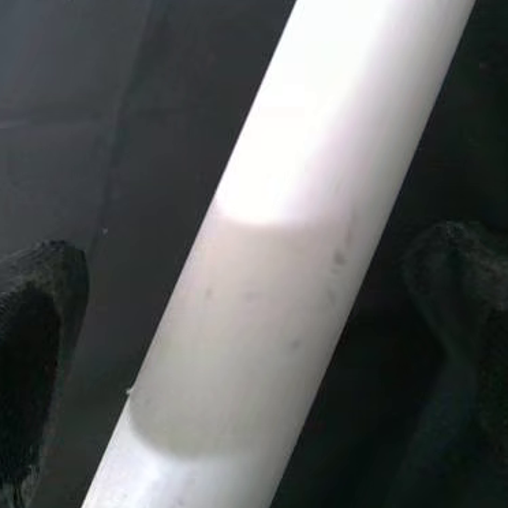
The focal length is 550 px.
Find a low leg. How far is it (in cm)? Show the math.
Pixel: (325, 179)
Endpoints: (228, 162), (383, 228)
Size in pixels = sqrt((383 - 228)**2 + (228 - 162)**2) = 168 px
Real size ~ 2.9 cm
Depth = focal length * real size / size in pixels = 550 * 2.9 / 168 = 9.5 cm
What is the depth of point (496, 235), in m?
0.09
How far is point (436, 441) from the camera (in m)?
0.10
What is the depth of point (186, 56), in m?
0.18
